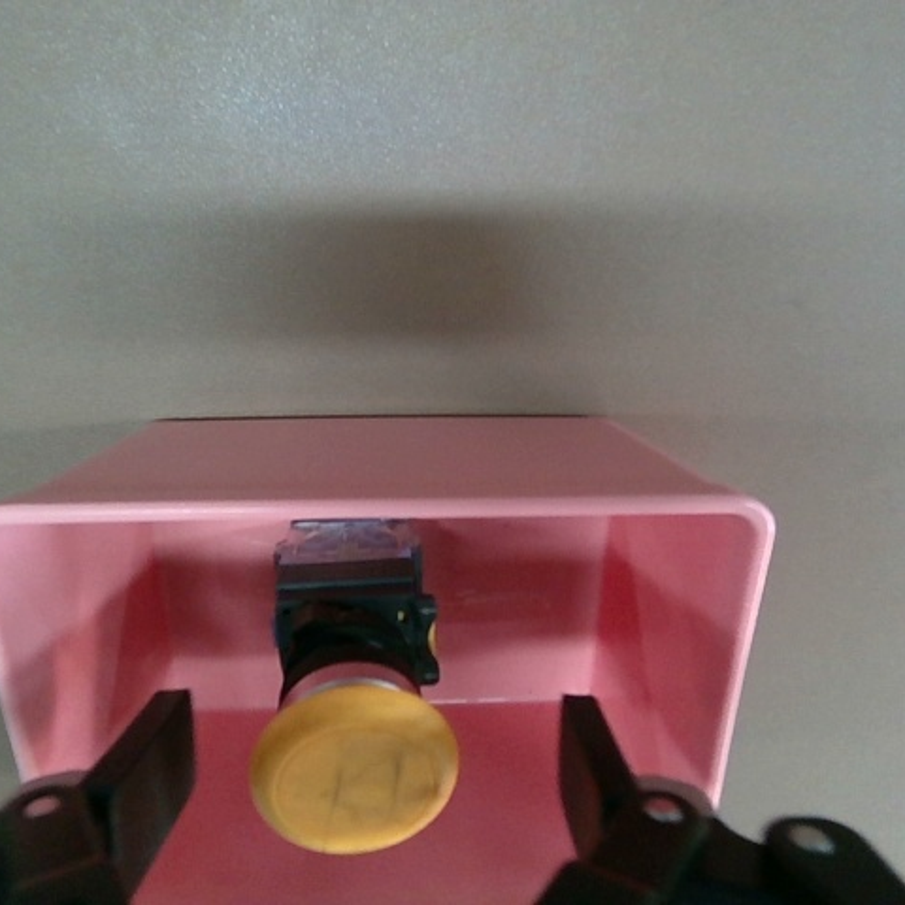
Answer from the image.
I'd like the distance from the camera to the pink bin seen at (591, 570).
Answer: 21.1 cm
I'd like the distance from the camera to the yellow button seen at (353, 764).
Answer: 13.0 cm
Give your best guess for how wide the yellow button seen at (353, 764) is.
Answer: 3.7 cm
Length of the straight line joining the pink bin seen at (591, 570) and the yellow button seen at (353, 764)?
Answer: 10.3 cm
